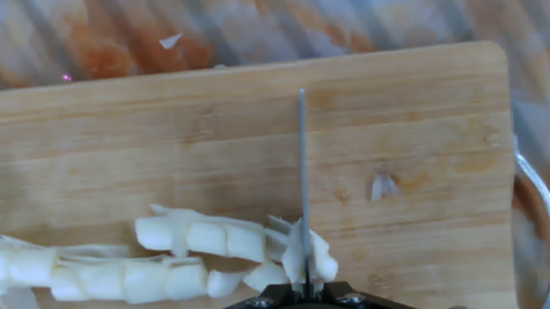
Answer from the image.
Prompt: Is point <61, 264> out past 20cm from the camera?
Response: yes

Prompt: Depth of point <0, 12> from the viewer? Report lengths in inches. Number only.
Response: 12.3

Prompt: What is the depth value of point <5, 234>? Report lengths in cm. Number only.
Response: 30.5

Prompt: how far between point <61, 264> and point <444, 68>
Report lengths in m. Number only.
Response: 0.230

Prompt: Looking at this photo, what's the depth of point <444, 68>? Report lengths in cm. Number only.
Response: 27.7

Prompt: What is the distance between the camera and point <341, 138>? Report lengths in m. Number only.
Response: 0.285

